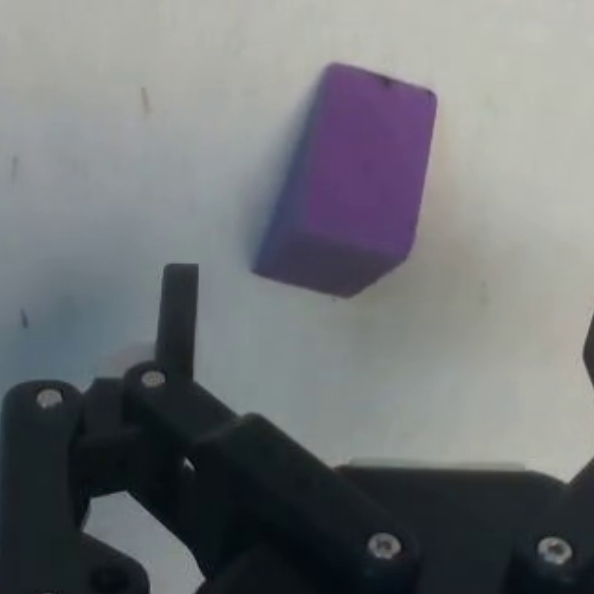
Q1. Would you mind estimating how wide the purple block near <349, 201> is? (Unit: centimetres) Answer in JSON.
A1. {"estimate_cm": 3}

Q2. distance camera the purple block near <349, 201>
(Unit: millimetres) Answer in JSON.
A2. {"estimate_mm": 257}

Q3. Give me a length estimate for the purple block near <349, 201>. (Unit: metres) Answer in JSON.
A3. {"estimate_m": 0.05}

